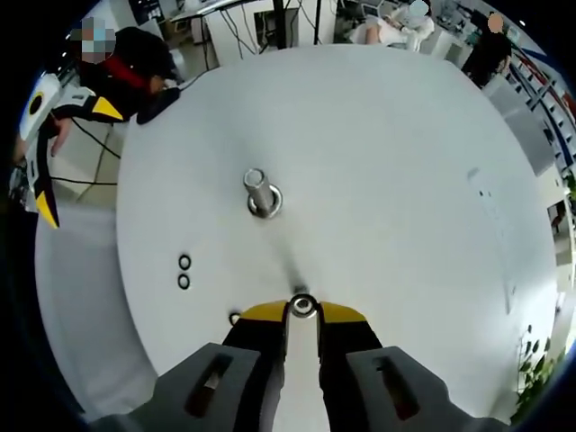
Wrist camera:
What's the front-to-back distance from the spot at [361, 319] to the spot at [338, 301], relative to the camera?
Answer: 9.9 cm.
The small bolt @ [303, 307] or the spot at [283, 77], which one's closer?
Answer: The small bolt @ [303, 307].
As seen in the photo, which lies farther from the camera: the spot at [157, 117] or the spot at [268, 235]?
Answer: The spot at [157, 117].
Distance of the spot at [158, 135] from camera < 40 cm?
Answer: Yes.
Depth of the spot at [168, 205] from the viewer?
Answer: 21.5 cm.
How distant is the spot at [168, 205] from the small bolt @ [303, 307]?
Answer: 21.3 cm.
